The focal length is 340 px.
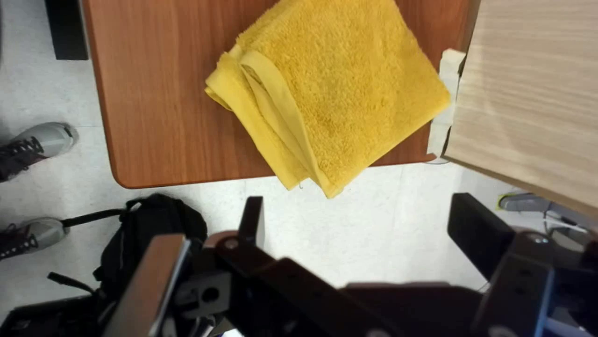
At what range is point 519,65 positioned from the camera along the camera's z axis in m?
0.348

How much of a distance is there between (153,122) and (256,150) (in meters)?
0.094

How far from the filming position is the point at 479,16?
37.7 cm

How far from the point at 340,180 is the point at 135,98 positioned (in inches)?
7.74

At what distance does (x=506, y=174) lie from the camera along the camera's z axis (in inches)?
14.57

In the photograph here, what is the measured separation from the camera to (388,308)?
8.6 cm

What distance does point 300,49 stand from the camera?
0.293 meters

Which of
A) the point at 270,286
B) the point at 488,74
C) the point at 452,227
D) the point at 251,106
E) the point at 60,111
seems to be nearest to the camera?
the point at 270,286

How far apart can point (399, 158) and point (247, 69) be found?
0.696 ft

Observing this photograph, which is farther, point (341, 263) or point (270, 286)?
point (341, 263)

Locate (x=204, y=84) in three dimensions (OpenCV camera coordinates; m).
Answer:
(-0.084, -0.074, 0.298)

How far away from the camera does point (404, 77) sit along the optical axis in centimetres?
34.0

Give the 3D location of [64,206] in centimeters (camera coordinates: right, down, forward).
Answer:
(-71.0, 11.0, 103.1)

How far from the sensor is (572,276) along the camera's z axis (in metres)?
0.111

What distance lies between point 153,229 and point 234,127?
0.772 metres

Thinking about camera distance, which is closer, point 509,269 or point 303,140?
point 509,269

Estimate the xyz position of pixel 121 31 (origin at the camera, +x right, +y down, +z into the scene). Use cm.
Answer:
(-14.0, -10.8, 26.7)

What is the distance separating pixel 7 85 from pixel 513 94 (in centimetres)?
113.0

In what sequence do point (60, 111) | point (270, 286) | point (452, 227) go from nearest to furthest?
point (270, 286) < point (452, 227) < point (60, 111)

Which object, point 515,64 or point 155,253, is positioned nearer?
point 155,253

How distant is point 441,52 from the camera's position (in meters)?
0.377

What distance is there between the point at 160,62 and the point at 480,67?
0.331 metres

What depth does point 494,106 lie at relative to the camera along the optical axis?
37.4 cm
